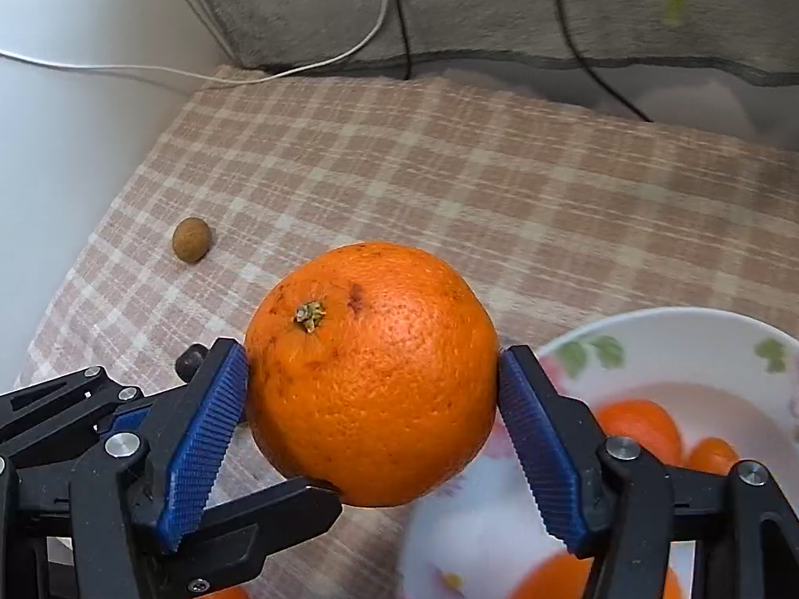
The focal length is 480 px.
Q: Can you estimate how wide the orange at pixel (374, 349) actually is, in inches?
A: 2.4 inches
Q: Who's farther from the camera here, the plaid cloth or the bowl at pixel (736, 378)?
A: the plaid cloth
